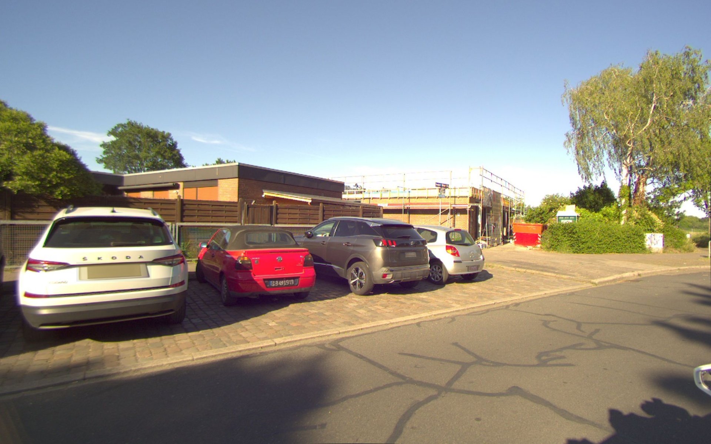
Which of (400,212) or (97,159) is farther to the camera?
(97,159)

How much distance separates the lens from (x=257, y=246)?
6.30 m

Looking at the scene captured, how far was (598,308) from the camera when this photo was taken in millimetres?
6853

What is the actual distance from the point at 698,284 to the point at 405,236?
8463 mm

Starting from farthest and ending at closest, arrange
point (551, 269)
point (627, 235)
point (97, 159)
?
point (97, 159), point (627, 235), point (551, 269)

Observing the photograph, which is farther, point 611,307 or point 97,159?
point 97,159

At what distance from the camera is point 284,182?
1715cm

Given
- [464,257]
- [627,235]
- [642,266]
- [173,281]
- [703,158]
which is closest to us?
[173,281]

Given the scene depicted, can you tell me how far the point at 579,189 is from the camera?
33.7m

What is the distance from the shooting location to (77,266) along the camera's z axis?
3966mm

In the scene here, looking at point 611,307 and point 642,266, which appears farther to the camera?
point 642,266

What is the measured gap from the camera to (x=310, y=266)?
695 centimetres

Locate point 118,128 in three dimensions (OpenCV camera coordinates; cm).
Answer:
(-4273, -1648, 6496)

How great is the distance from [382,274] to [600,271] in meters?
8.66

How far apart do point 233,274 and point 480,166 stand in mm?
17583

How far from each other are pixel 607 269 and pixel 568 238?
7.44m

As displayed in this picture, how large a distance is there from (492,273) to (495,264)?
2.14 metres

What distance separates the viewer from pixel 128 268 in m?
4.50

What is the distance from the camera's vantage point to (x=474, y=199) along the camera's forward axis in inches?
972

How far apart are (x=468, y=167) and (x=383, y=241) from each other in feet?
48.2

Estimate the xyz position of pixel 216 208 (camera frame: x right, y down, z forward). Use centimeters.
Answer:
(-458, -49, 1175)

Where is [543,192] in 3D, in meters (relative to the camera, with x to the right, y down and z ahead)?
(21.88, -3.60, 43.01)

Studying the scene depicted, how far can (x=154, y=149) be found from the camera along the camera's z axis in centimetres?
6414
